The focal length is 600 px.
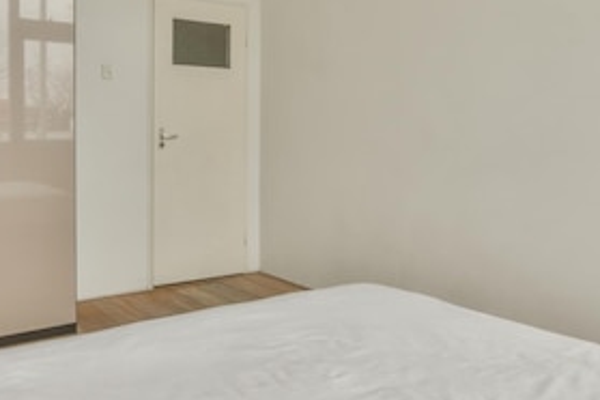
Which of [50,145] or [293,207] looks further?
[293,207]

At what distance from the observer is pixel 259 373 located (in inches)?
57.0

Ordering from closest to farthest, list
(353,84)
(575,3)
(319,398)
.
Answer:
(319,398), (575,3), (353,84)

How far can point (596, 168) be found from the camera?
264 centimetres

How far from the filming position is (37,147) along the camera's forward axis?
3044mm

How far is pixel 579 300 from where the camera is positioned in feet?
9.07

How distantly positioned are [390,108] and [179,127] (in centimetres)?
148

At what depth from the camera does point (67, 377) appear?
4.47 feet

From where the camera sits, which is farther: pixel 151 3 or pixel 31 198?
pixel 151 3

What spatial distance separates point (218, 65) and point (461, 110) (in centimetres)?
188

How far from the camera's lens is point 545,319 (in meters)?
2.90

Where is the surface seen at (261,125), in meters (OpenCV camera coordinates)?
(-0.31, -0.58, 4.51)

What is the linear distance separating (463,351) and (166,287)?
2858 millimetres

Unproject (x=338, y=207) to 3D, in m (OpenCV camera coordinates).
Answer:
(0.23, 0.03, 3.91)

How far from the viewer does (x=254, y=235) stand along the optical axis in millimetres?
4611

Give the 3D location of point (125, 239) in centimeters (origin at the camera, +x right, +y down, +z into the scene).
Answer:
(-118, 25, 395)

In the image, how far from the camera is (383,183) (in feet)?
11.8

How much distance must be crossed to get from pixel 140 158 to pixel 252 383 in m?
2.83

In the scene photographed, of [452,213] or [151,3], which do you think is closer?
[452,213]

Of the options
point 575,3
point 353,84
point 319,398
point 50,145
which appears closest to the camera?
point 319,398

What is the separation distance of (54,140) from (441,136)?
2.07 m

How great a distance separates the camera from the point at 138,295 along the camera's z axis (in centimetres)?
397

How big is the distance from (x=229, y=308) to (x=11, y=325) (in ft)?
5.79
